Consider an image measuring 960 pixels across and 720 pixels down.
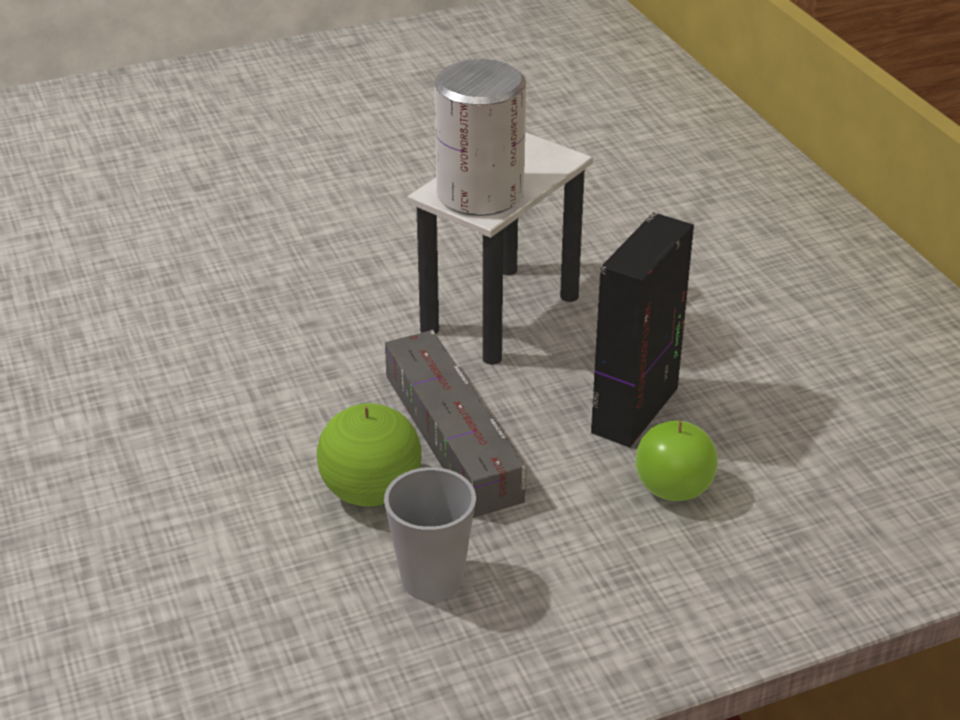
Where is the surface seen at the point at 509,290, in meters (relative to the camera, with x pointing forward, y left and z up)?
(1.448, -0.028, 0.065)

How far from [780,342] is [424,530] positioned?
0.456m

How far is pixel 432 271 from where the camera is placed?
1351 millimetres

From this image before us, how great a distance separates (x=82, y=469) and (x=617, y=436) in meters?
0.436

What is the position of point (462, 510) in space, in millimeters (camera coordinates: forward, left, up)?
(1127, 13, -110)

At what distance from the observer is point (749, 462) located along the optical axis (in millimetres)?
1255

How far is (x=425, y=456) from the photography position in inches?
49.64

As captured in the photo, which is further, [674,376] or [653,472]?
[674,376]

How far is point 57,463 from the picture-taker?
1.254 meters

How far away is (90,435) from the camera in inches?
50.47

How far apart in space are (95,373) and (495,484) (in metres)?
0.391

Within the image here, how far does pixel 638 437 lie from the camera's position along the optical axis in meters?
1.278

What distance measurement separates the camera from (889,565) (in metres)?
1.162

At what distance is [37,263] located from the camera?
1484 mm

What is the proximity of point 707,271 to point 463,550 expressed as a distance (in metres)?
0.482

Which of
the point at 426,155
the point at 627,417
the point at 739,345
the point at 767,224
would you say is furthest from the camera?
the point at 426,155

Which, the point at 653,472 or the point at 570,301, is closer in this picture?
the point at 653,472
